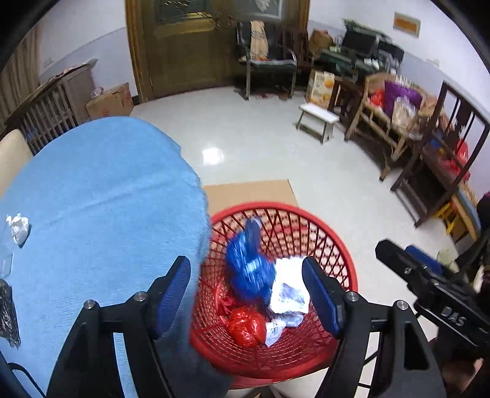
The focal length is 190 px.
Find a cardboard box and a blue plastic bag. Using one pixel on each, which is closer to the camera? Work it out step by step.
Cardboard box: at (114, 101), depth ≈ 140.1 cm
Blue plastic bag: at (252, 278), depth ≈ 25.2 cm
Compare the depths: 25.2 < 140.1
Answer: blue plastic bag
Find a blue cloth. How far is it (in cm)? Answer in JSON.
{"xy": [111, 199], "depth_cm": 22.1}
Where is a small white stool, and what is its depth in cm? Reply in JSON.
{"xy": [329, 118], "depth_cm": 123.6}
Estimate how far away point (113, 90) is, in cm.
142.7
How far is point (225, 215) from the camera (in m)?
0.27
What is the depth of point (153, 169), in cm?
25.6
